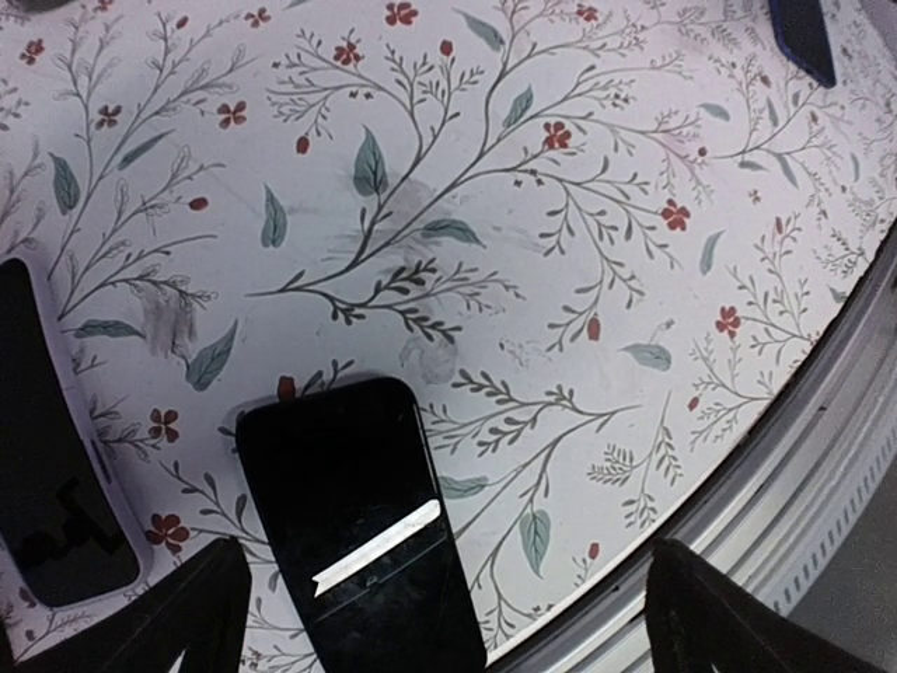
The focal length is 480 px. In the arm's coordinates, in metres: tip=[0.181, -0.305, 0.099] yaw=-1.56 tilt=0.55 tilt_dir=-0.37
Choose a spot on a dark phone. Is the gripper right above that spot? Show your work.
Dark phone: at (799, 21)
Spot straight below the gripper: (396, 478)
Offset right in the picture ~ 0.313 m
Offset up in the picture ~ 0.310 m
Picture right, in the arm's axes = (cos(yaw), sin(yaw)) = (cos(-1.56), sin(-1.56)) = (0.011, -1.000)
Picture up, in the arm's axes = (-sin(yaw), cos(yaw)) = (1.000, 0.011)
Move = offset right * picture right + offset up * picture up = 0.313 * (0.011, -1.000) + 0.310 * (1.000, 0.011) = (0.313, -0.310) m
Target = tip + move = (0.181, -0.305) + (0.313, -0.310) = (0.494, -0.615) m
Distance to move = sqrt(0.313**2 + (-0.310)**2) = 0.441 m
Lined up (within 0.02 m)? 0.441 >= 0.02, so no
